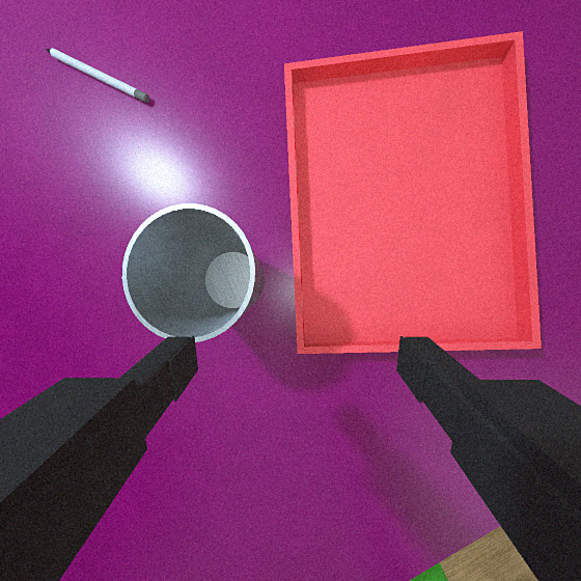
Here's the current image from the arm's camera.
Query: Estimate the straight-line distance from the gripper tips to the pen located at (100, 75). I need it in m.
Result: roughly 0.33 meters
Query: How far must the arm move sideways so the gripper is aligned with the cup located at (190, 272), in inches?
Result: Looks like 4 inches left.
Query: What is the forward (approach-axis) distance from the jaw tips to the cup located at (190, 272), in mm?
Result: Around 98 millimeters to go.
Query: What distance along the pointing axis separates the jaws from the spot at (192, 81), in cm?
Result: 17 centimeters.
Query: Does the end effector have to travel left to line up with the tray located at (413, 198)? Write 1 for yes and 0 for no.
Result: 0
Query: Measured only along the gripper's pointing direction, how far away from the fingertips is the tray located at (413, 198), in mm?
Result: I'd say 123 millimeters.
